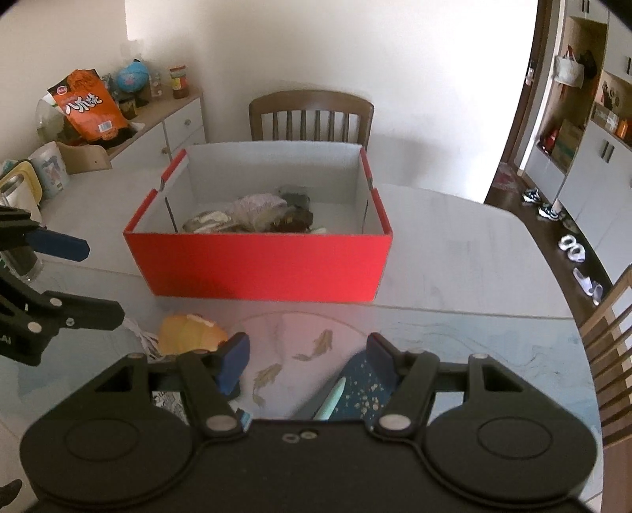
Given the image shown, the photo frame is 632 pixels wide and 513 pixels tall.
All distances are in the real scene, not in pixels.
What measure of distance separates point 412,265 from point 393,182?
941 mm

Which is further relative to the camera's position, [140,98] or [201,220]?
[140,98]

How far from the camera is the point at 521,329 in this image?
0.323 metres

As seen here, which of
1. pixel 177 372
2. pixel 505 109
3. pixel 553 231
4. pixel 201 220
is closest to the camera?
pixel 177 372

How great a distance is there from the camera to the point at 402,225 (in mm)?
456

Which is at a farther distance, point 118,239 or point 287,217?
point 118,239

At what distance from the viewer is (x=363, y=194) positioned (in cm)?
39.3

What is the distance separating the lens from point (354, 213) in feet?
1.530

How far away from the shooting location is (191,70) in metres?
0.922

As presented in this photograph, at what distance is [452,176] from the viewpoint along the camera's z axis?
115.2 centimetres

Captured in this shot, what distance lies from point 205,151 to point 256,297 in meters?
0.245

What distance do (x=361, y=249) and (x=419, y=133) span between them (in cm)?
100.4

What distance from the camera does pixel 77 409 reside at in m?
0.048

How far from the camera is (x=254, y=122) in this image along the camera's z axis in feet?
3.130

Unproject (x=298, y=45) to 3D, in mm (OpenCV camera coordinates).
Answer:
(-40, -816, 839)

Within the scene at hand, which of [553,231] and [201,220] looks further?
[553,231]

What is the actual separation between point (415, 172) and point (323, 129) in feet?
1.433

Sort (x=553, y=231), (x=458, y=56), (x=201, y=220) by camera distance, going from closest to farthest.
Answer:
(x=201, y=220) → (x=458, y=56) → (x=553, y=231)

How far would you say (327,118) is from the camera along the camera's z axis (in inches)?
40.35

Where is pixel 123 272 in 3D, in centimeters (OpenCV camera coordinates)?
(-27.2, 0.4, 37.0)

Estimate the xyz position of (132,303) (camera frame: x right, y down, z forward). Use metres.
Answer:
(-0.233, 0.044, 0.334)

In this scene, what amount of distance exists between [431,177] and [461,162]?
0.156 metres

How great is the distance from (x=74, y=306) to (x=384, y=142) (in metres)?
1.196
